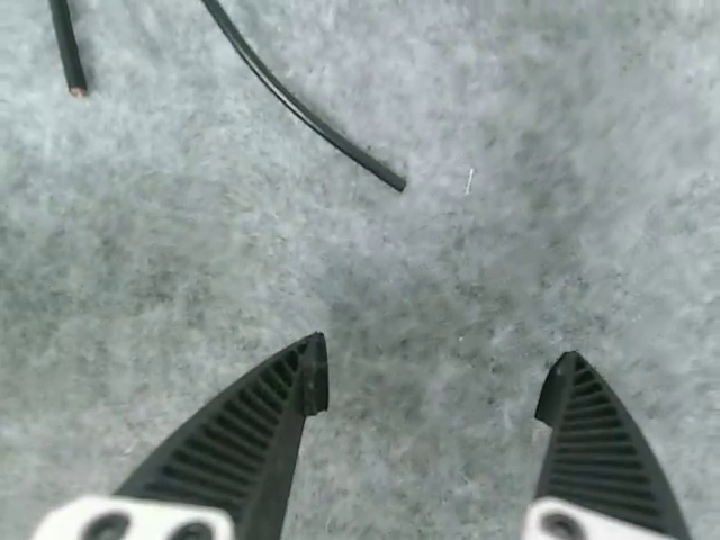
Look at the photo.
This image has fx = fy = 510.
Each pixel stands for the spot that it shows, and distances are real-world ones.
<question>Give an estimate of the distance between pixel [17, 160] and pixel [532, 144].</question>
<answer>14.0 cm.</answer>
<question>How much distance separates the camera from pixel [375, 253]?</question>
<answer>14.1 cm.</answer>
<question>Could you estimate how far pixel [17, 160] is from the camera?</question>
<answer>13.3 cm.</answer>
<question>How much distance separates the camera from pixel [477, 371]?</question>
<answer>14.3 cm.</answer>
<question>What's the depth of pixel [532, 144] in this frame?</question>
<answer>14.6 cm.</answer>
